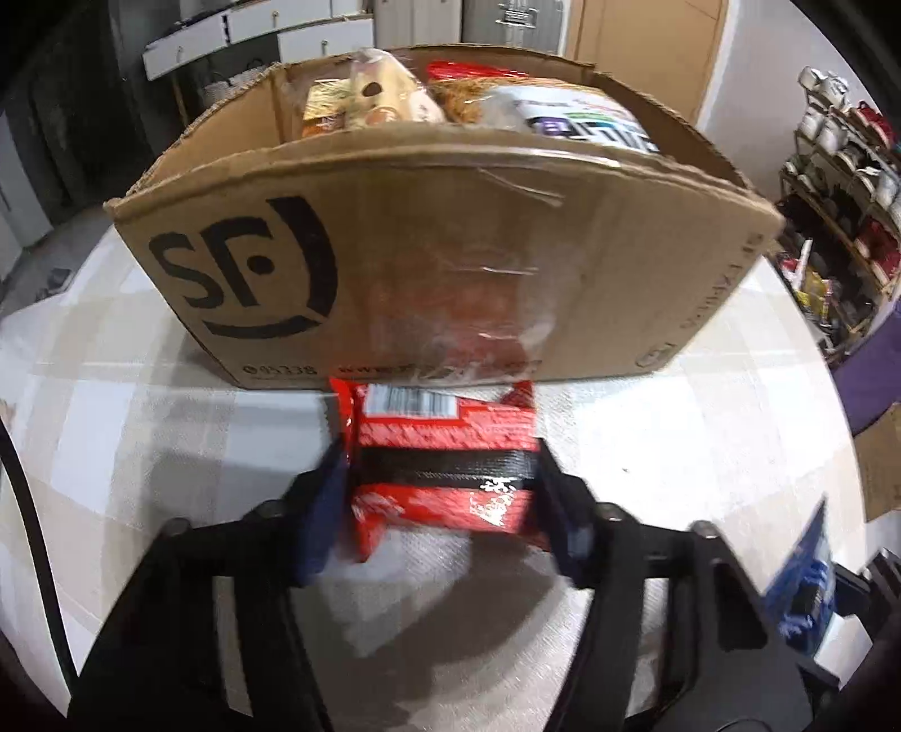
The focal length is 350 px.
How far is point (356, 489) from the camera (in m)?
0.094
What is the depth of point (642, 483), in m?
0.104
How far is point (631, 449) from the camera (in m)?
0.112
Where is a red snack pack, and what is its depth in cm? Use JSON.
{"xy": [433, 458], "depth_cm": 9.4}
